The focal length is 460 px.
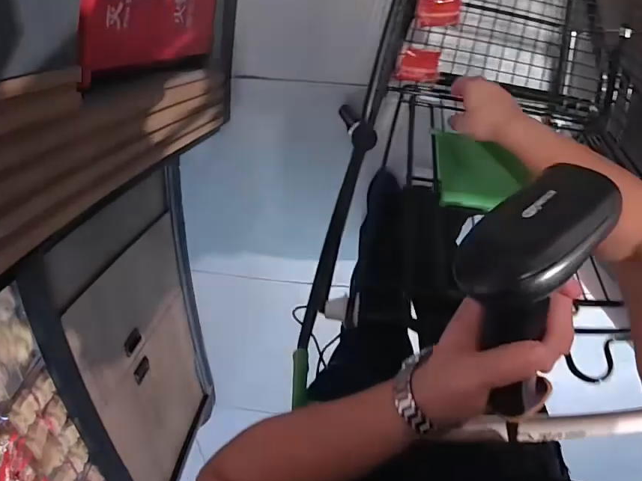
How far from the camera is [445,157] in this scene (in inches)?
22.50

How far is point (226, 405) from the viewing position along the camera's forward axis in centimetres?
160.7

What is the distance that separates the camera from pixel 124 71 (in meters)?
0.701

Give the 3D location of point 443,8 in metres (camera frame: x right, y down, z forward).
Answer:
(0.179, -0.368, 0.646)

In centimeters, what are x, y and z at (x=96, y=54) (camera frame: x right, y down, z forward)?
(-36.3, -25.6, 60.6)

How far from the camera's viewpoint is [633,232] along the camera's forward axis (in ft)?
1.083

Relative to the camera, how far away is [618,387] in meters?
0.345

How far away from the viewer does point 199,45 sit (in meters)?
0.933

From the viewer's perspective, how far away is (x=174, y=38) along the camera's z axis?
0.842m

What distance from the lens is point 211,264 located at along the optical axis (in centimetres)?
137.3

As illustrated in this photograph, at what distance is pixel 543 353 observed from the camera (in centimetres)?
24.0

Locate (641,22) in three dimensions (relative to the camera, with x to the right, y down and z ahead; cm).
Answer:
(50.4, -35.3, 55.2)

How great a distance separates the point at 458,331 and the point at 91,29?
633 millimetres
